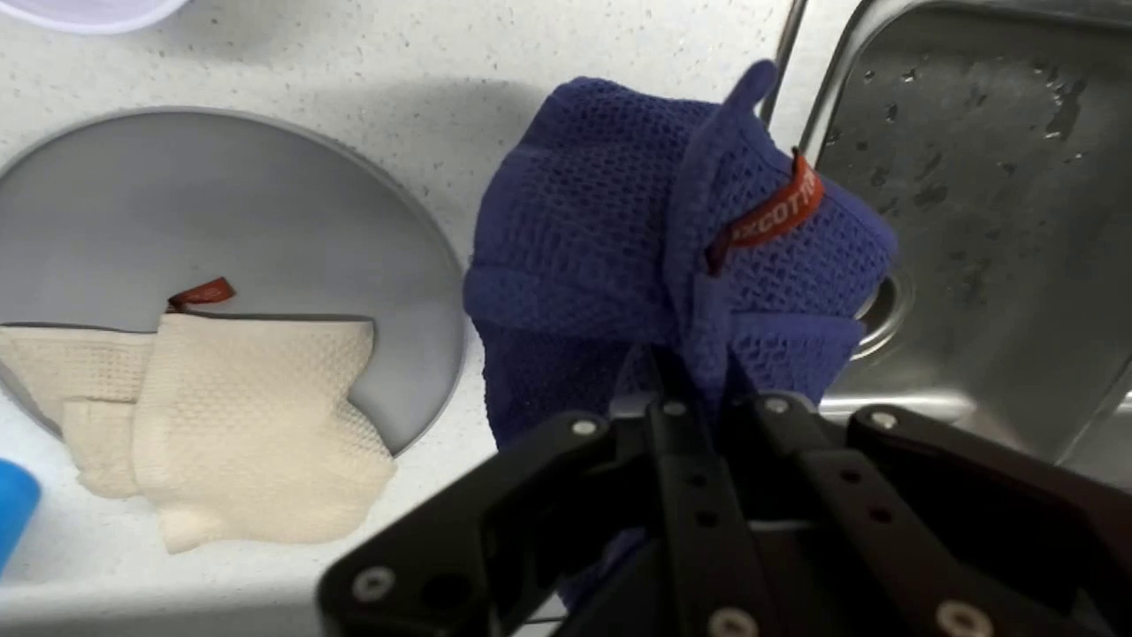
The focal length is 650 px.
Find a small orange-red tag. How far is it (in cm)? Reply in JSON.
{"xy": [217, 290], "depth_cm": 36.7}
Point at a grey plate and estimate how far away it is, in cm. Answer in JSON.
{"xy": [163, 200], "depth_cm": 33.9}
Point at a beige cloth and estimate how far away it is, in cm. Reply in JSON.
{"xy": [257, 461], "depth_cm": 37.5}
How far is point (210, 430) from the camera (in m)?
0.362
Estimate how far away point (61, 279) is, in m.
0.353
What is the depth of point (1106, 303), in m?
0.671
